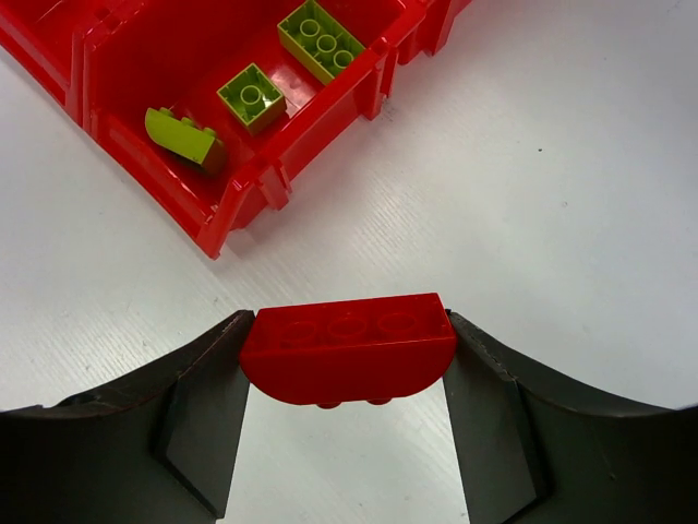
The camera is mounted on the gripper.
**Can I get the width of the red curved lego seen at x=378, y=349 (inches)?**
The red curved lego seen at x=378, y=349: about 1.2 inches.

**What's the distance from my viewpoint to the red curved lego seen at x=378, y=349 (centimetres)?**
About 12.0 centimetres.

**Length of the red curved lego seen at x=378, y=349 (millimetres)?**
It comes to about 62 millimetres.

